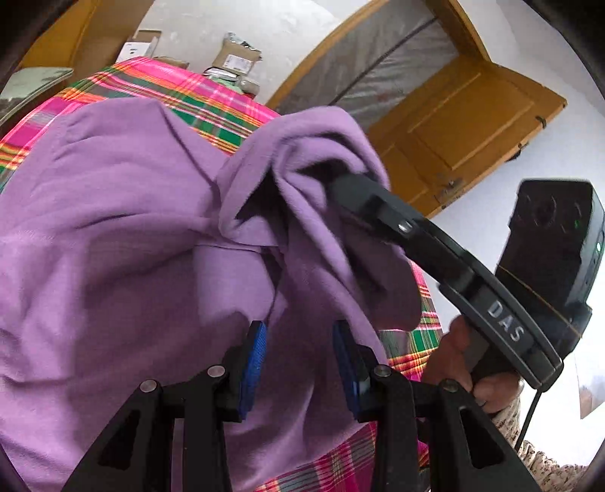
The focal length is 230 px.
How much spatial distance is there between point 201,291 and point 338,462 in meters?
0.168

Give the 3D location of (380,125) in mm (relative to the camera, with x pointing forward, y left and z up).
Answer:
(1509, -636, 1104)

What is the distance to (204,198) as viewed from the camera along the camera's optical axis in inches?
6.98

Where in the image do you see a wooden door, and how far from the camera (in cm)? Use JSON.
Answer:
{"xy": [465, 124], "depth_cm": 87.5}

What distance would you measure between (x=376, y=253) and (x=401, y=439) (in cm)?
10.4

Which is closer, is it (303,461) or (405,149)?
(303,461)

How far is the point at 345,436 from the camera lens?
11.6 centimetres

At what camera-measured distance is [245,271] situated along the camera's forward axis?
0.527 ft

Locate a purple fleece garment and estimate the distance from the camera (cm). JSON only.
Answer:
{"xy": [114, 226], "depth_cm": 10.2}

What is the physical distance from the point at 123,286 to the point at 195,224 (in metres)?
0.062

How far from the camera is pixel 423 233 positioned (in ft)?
0.298

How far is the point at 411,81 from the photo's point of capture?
122.0 centimetres

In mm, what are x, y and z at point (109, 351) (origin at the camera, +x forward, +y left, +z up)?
(87, 102, -46)

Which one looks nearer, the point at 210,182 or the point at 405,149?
the point at 210,182

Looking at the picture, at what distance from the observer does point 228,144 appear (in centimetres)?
26.5

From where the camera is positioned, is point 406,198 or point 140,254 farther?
point 406,198

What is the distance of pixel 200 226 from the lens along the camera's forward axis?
5.66 inches

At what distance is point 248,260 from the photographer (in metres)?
0.165

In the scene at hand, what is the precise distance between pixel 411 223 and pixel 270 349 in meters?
0.110
